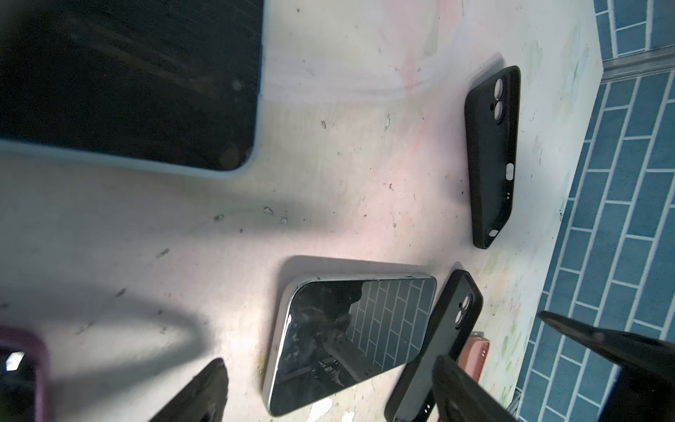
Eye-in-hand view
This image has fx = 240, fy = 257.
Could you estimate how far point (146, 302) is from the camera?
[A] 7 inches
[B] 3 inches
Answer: B
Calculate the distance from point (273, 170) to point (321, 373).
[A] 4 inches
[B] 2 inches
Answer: A
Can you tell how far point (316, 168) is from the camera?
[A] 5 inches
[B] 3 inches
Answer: A
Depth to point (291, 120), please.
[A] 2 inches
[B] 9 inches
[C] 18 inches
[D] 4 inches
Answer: D
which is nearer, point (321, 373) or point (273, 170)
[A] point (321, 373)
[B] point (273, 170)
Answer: B
